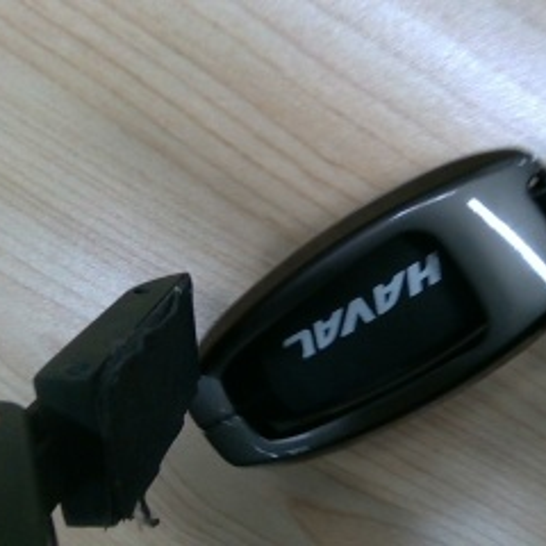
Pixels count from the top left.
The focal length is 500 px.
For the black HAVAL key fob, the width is 4.0 centimeters.
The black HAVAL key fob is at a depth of 10.0 centimeters.
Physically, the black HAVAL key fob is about 8.3 centimeters in length.
